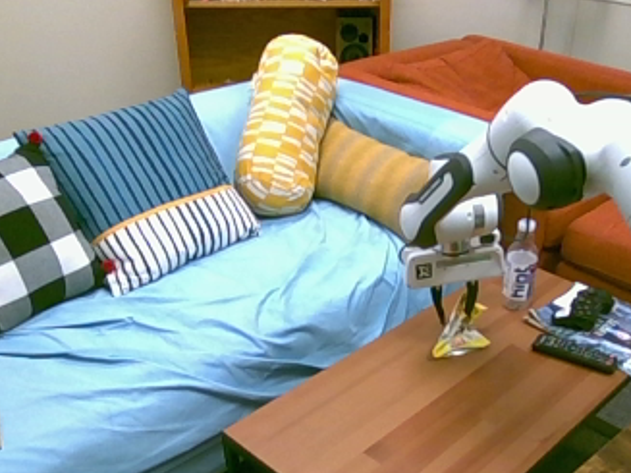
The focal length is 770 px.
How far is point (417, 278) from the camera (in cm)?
147.8
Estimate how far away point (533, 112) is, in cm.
101.0
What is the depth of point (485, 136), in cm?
112.3
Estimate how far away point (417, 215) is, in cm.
127.6
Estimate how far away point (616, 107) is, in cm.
93.7
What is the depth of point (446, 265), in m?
1.476
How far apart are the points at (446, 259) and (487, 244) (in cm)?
8.2
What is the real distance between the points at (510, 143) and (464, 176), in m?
0.097
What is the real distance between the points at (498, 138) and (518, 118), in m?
0.059
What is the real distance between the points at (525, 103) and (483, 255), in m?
0.478
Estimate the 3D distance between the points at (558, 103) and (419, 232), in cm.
35.6
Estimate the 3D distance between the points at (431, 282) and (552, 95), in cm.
54.3
